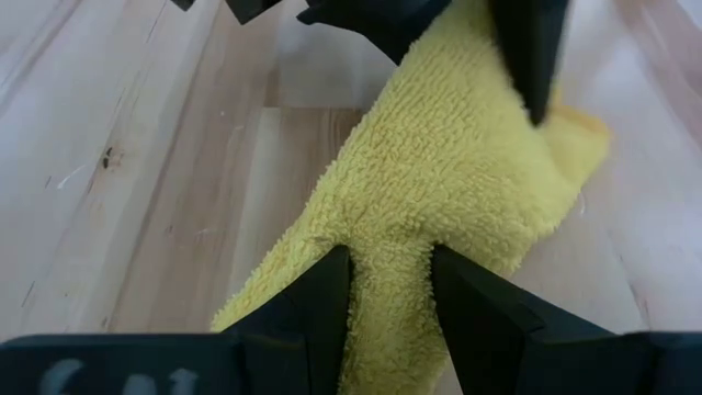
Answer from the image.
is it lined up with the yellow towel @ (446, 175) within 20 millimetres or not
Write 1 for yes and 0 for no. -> 0
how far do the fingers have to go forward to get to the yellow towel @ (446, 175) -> About 1.1 centimetres.
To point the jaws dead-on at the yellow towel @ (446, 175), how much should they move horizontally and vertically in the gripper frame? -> Right by 1.9 centimetres / up by 2.5 centimetres.
